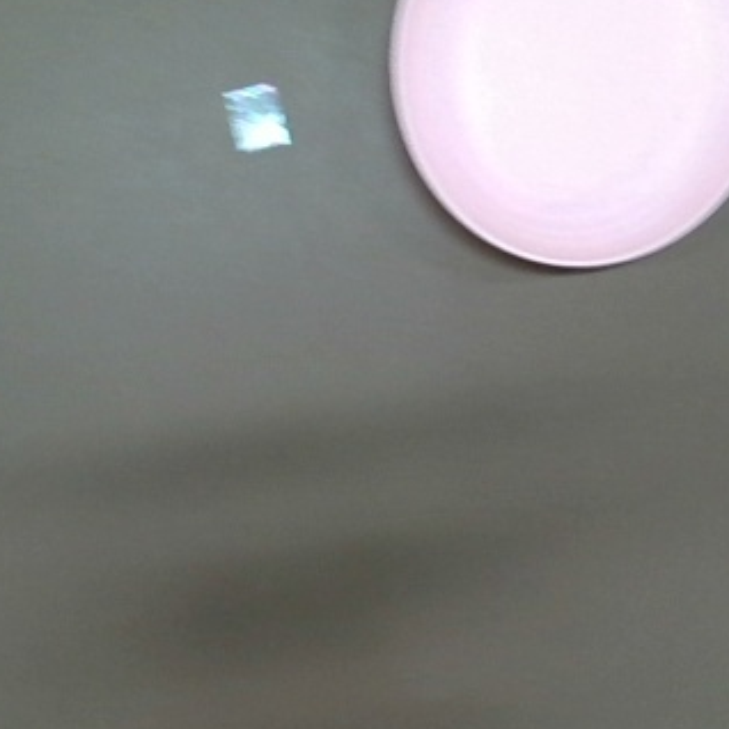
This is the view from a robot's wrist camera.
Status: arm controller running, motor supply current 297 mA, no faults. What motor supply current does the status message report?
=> 297 mA
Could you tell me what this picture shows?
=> A round pink dish, partly cut off by the frame, and a small shiny, silvery square lie on a plain grey surface with soft shadows across it.
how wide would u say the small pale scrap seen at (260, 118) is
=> 1.1 inches
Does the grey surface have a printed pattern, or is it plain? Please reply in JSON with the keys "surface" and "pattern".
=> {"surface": "grey", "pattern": "plain"}
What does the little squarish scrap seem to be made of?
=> It looks like foil or some other shiny, reflective film.
